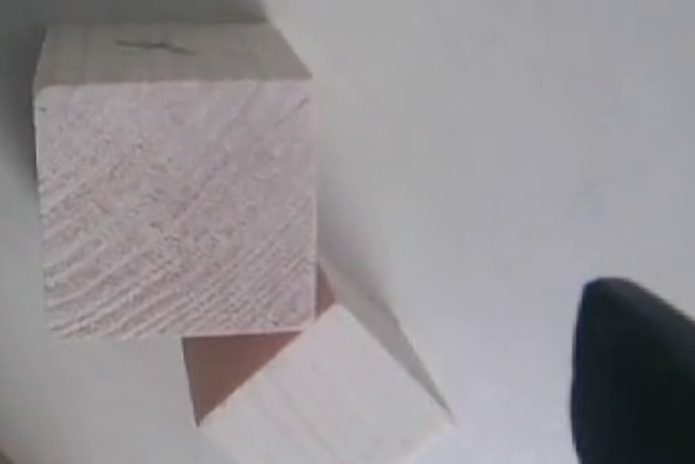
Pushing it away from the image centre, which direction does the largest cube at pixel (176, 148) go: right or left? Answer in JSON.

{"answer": "left"}

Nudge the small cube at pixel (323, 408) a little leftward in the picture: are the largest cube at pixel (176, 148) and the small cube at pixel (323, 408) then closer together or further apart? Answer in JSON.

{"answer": "closer together"}

